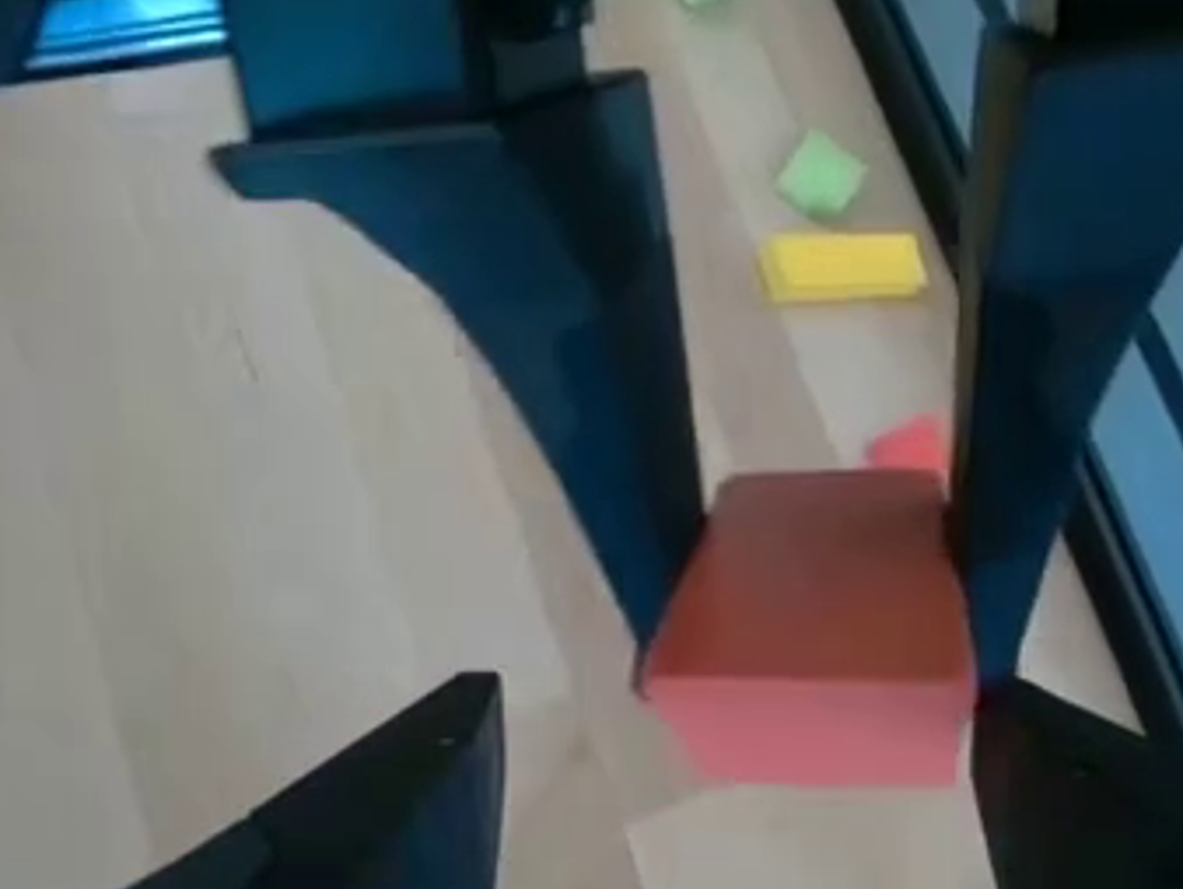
<question>Tell me the width of the red block @ [813, 642] in the real world.</question>
<answer>about 3.2 centimetres</answer>
<question>Please estimate how far the red block @ [813, 642] lies from the yellow block @ [820, 267].</question>
<answer>about 38.8 centimetres</answer>
